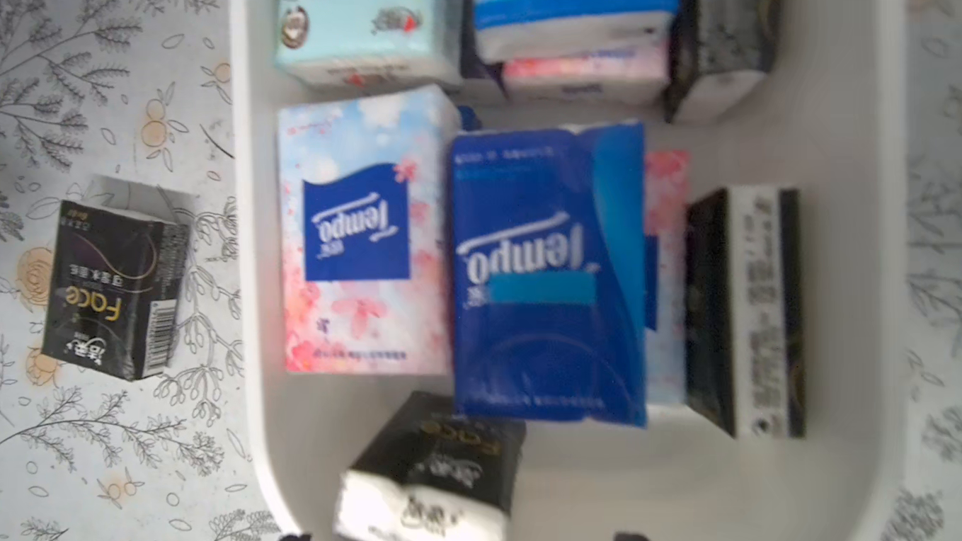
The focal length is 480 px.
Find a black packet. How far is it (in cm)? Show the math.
Position in the image: (121, 252)
Edges: (100, 371), (126, 211)
Size in the image = √((126 - 100)² + (371 - 211)²) = 162 px
Actual size ≈ 6.2 cm
Depth = focal length × actual size / size in the image = 480 × 6.2 / 162 = 18.4 cm
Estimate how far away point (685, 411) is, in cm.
17.3
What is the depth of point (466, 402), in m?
0.130
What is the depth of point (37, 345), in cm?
23.0
